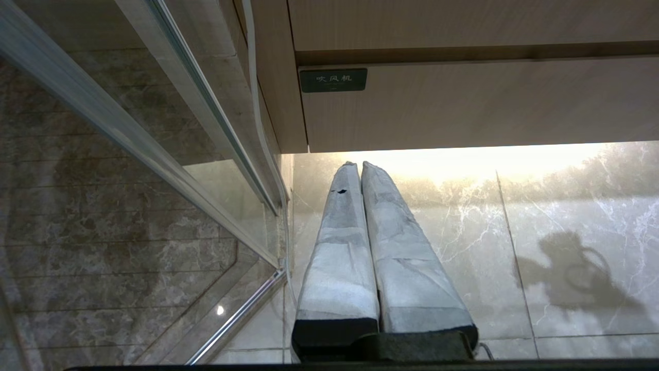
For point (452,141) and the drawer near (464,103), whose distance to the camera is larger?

point (452,141)

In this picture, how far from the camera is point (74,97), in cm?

about 18.2 cm

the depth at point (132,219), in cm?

about 88.5 cm

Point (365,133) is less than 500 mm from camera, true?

no

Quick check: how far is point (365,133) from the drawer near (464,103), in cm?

about 18.6 cm

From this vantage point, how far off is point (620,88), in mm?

about 553 mm

